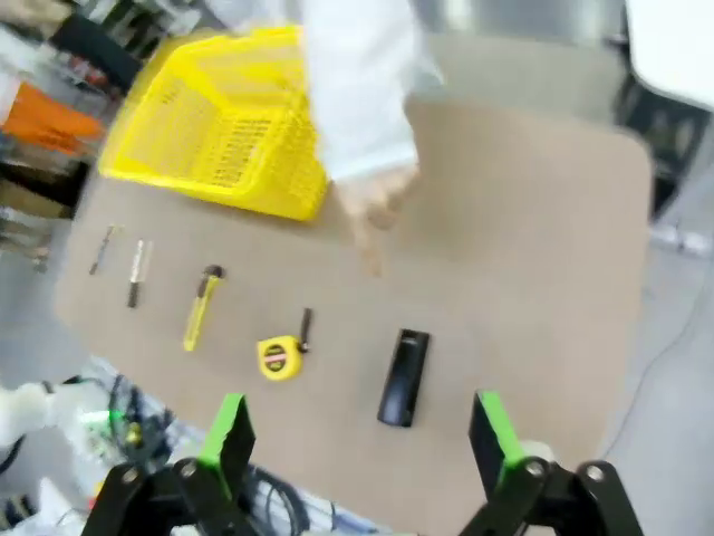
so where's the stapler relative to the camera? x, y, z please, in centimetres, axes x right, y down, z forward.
5.4, 11.3, 45.2
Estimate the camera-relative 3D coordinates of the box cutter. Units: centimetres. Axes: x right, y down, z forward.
-25.2, 5.2, 62.6
